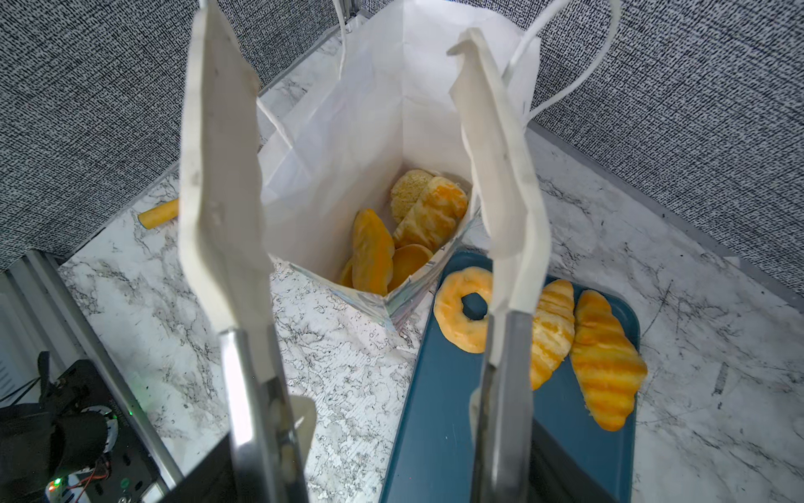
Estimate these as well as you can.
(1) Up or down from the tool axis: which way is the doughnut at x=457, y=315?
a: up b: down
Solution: b
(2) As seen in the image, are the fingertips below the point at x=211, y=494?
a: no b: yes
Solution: a
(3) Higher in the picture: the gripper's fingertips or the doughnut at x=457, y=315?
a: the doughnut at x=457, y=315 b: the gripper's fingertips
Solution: a
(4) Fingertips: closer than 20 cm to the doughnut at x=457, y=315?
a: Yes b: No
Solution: b
